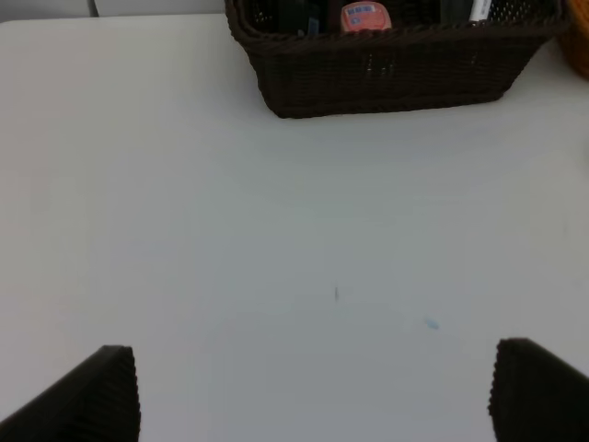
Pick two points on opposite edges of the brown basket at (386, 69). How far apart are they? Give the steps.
Physical span ≈ 17.7 cm
Opposite edges: (249, 58), (529, 58)
Span in the image = 529 − 249 = 280 px
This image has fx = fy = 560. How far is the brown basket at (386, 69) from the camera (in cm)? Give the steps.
Distance = focal length × physical span ÷ span in the image = 560 × 17.7 ÷ 280 = 35.4 cm
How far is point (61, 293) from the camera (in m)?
0.297
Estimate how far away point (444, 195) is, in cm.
34.6
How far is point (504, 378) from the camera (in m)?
0.114
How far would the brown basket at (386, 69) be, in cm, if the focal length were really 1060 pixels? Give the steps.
Distance = focal length × physical span ÷ span in the image = 1060 × 17.7 ÷ 280 = 67.0 cm
